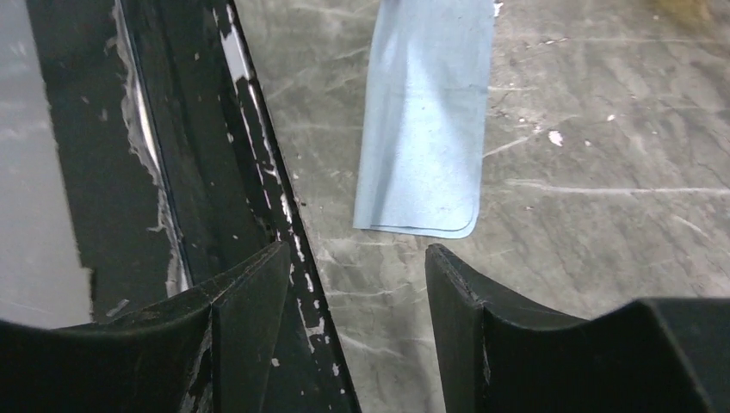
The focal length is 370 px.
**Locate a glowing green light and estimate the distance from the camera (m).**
Not in the image.

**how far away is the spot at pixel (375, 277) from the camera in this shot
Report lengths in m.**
About 0.183m.

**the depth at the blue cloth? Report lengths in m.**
About 0.191m.

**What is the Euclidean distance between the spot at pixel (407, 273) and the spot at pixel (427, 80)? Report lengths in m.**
About 0.100m.

